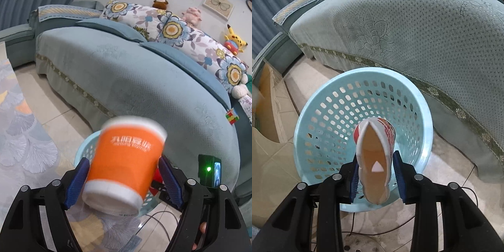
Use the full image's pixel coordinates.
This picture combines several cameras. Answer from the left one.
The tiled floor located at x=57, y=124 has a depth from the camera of 58 cm.
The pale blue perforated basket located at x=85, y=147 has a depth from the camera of 30 cm.
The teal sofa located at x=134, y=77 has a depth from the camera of 36 cm.
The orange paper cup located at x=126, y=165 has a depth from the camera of 10 cm.
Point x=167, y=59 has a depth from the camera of 57 cm.
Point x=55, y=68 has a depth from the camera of 56 cm.
